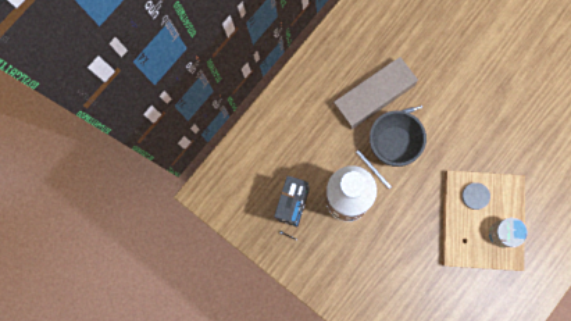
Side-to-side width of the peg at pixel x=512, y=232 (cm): 3.9 centimeters
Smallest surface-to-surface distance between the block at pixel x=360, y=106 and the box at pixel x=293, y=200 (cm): 10.9 centimeters
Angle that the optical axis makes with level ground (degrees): 78 deg
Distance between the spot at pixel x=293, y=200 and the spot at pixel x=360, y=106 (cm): 18.1 centimeters
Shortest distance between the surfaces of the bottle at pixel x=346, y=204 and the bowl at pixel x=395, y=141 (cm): 3.8 centimeters
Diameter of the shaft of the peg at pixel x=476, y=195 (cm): 3.8 centimeters
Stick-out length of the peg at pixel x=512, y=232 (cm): 3.9 centimeters
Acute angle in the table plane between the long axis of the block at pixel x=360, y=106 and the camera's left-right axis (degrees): 35 deg
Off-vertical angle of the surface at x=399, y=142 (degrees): 90 deg
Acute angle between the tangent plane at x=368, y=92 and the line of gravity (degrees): 90 deg
